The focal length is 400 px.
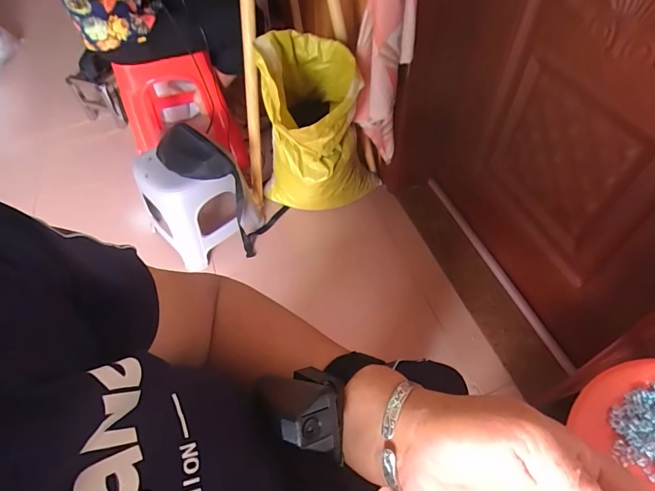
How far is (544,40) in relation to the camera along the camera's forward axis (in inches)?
33.12

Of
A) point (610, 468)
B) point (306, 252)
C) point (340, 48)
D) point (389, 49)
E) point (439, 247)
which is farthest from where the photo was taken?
point (306, 252)

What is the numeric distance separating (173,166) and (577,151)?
103.6 cm

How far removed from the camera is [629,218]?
2.592ft

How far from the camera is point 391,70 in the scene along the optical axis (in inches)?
41.34

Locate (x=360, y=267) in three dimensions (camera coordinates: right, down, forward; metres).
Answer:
(0.112, 0.073, 1.344)

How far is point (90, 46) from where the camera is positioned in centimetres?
110.4

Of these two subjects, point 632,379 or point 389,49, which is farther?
point 389,49

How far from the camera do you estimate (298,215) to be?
1442 millimetres

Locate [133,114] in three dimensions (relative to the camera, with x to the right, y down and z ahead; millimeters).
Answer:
(-669, -451, 1364)

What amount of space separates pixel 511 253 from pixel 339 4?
0.875 meters

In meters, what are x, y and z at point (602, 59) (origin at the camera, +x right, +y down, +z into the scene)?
(0.519, -0.351, 0.747)

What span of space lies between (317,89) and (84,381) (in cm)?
128.9

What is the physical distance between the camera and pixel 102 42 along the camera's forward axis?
42.00 inches

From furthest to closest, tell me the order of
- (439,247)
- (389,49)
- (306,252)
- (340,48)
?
(306,252) > (439,247) > (340,48) > (389,49)

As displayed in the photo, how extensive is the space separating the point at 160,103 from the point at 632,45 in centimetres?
161.6

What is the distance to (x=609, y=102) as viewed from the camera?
0.769 m

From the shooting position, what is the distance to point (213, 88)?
132.9cm

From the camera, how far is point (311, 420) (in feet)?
0.678

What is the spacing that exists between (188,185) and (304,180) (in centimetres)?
35.5

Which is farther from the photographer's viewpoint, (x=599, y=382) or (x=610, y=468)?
(x=599, y=382)

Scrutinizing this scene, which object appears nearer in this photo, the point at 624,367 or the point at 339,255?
the point at 624,367

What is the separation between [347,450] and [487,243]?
111.3cm
